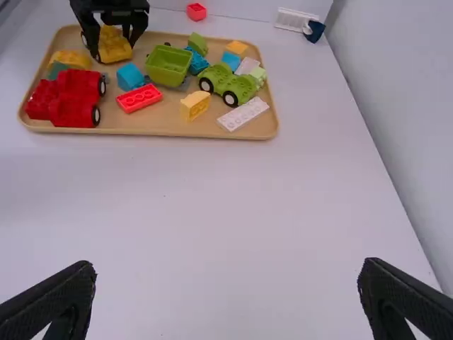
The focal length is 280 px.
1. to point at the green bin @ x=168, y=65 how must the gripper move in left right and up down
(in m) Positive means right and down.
(-0.102, -0.032)
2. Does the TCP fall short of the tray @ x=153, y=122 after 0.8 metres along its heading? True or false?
false
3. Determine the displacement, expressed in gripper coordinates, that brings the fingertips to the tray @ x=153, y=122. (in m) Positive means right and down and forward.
(-0.114, 0.042, 0.341)
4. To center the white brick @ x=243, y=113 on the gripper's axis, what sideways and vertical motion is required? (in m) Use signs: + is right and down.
(0.023, 0.037)
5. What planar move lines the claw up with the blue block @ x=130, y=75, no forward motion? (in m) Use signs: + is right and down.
(-0.154, -0.022)
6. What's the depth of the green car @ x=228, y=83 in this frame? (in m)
0.466
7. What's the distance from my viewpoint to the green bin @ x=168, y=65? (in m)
0.469
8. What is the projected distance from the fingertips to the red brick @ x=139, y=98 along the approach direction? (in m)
0.372
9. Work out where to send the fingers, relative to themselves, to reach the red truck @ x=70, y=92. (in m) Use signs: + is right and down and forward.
(-0.223, -0.006, 0.327)
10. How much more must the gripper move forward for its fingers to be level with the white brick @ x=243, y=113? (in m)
0.377
